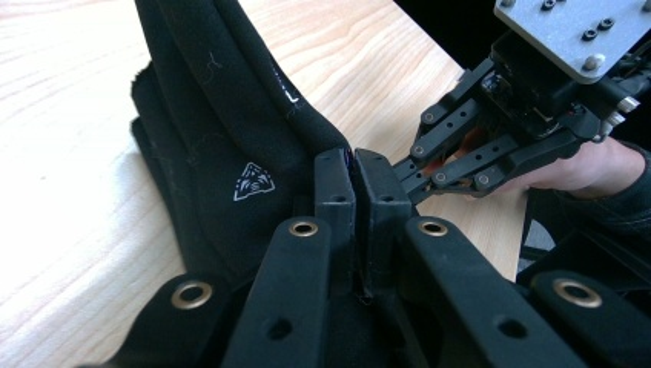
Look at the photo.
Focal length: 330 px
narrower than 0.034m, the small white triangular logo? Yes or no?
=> Yes.
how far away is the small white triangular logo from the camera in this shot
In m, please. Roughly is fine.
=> 0.12m.
